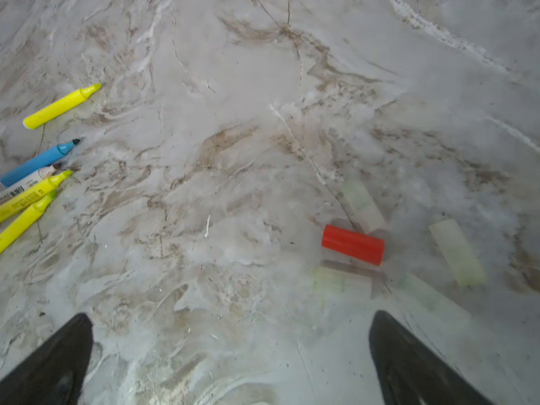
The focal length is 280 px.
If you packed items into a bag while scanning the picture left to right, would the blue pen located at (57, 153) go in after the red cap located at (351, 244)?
No.
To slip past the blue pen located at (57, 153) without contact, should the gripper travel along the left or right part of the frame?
Right.
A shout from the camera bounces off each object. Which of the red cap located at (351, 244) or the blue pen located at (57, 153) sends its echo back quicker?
The red cap.
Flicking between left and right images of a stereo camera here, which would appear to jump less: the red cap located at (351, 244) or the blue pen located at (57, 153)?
The blue pen.
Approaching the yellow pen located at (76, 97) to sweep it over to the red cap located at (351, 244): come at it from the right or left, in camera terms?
Left.
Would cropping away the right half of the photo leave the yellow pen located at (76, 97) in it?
Yes.
